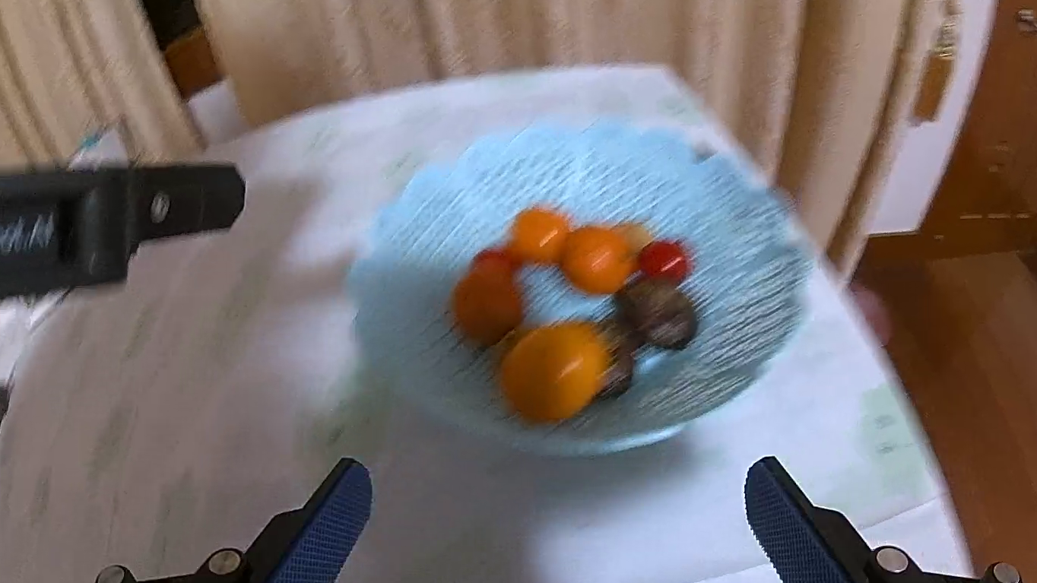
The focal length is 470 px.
Do you know how wide the orange at column 552, row 371 is?
Around 43 mm
between the light blue lattice fruit basket and the orange at column 552, row 371 which is further from camera
The light blue lattice fruit basket
